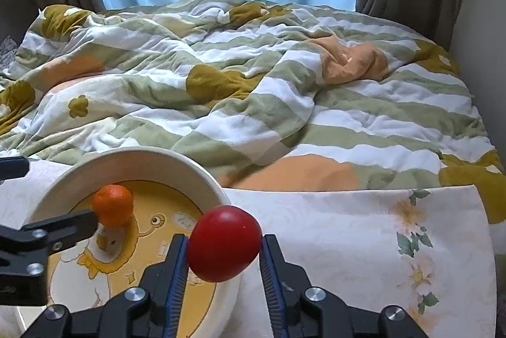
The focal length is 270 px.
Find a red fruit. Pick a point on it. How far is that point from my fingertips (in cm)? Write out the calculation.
Where the fingertips would meet: at (224, 249), depth ≈ 12.9 cm
Red fruit: at (224, 243), depth ≈ 10.3 cm
Forward = object depth - fingertip depth = 10.3 - 12.9 = -2.6 cm
Right of the fingertips ≈ 0.0 cm
Down from the fingertips ≈ -1.0 cm
Total distance = √(forward² + right² + down²) = √((-2.6)² + 0.0² + (-1.0)²) = 2.8 cm
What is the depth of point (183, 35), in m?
0.79
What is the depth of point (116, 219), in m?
0.20
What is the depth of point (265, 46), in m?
0.70
